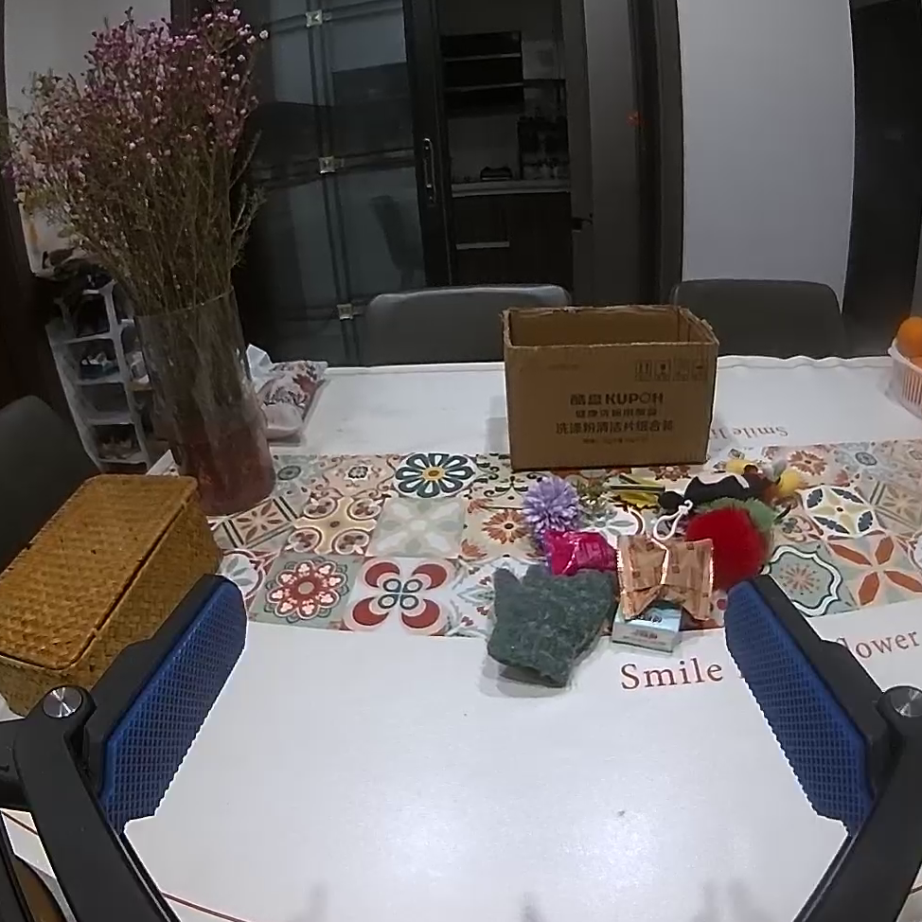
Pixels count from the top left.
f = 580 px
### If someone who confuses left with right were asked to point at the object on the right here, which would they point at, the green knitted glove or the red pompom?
the green knitted glove

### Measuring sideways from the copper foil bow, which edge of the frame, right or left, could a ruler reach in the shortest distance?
right

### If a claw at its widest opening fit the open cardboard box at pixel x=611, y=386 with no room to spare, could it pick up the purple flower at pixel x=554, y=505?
yes

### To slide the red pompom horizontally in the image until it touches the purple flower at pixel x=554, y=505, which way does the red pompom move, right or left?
left

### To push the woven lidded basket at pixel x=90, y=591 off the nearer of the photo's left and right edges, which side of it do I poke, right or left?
right

